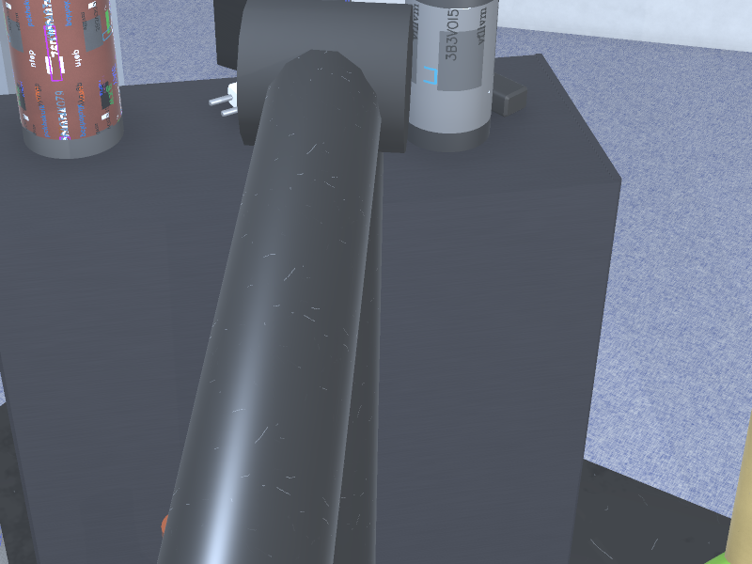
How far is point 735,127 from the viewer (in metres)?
3.763

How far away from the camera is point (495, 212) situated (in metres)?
0.914

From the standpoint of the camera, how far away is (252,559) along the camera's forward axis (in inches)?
17.63

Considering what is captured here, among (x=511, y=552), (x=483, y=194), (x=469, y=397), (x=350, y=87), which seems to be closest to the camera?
(x=350, y=87)

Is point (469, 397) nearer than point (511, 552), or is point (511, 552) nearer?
point (469, 397)

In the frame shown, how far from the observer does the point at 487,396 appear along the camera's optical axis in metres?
1.009

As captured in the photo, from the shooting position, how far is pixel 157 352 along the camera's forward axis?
0.929 metres

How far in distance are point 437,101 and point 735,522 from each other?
0.390 m

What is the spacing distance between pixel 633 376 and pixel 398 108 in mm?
2262

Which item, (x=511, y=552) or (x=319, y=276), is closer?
(x=319, y=276)

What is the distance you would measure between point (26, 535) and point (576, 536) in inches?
21.00

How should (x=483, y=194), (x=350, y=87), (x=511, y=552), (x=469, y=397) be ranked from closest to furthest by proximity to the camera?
(x=350, y=87) → (x=483, y=194) → (x=469, y=397) → (x=511, y=552)

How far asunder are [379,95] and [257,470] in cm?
27.9

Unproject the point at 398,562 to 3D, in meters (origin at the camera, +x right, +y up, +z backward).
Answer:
(0.018, -0.226, -1.096)

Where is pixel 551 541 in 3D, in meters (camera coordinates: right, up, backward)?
(0.144, -0.213, -1.117)

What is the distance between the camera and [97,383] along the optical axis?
93.4 centimetres

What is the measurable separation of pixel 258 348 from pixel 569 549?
2.178 ft

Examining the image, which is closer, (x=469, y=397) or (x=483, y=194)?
(x=483, y=194)

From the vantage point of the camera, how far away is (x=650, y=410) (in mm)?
2793

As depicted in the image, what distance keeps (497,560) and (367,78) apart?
1.792 ft

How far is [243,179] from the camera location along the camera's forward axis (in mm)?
916

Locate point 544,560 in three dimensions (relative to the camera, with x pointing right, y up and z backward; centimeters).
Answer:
(14.0, -23.1, -112.9)

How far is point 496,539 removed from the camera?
1.102m
